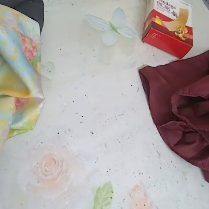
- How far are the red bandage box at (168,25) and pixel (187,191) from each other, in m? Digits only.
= 0.315
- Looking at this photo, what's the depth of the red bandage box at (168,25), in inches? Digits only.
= 21.1
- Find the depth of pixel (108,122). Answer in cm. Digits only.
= 44.4
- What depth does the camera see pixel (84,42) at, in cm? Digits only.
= 49.0
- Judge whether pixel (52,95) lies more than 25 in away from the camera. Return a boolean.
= false
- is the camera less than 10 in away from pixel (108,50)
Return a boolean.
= false
